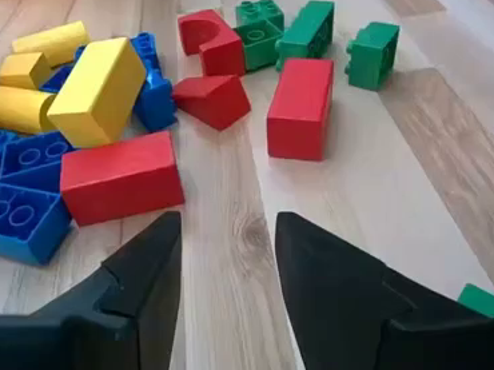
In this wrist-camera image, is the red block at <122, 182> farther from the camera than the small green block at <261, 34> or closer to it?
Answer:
closer
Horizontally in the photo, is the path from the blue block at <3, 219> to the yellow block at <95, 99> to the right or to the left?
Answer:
right
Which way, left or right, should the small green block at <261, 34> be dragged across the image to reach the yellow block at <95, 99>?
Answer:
left
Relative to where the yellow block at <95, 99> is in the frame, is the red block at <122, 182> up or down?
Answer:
down
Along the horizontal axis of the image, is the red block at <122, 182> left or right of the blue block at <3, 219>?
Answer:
right
